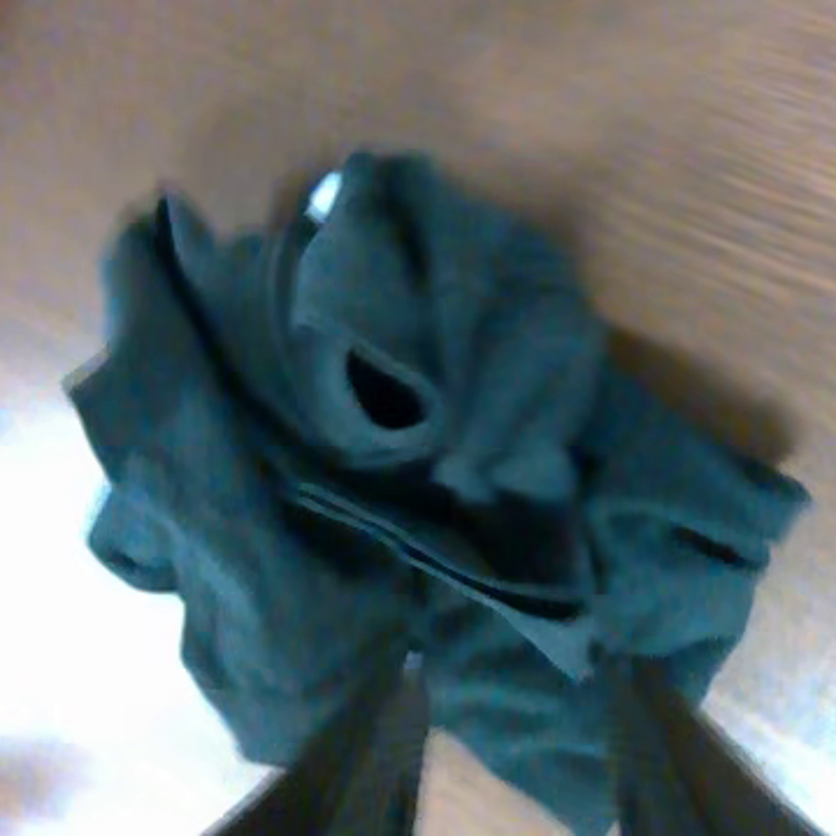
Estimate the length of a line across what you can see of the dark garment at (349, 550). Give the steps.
True size: about 17.3 cm
Endpoints: (226, 720), (563, 256)
Size in the image = sqrt((563 - 226)^2 + (720 - 256)^2) = 573 px
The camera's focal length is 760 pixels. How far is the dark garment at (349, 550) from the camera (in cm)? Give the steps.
Depth = focal length * true size / size in the image = 760 * 17.3 / 573 = 22.9 cm
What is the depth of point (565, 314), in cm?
22.7
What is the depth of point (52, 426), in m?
0.40
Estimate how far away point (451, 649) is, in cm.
25.0
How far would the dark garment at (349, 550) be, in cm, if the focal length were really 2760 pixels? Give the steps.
Depth = focal length * true size / size in the image = 2760 * 17.3 / 573 = 83.3 cm
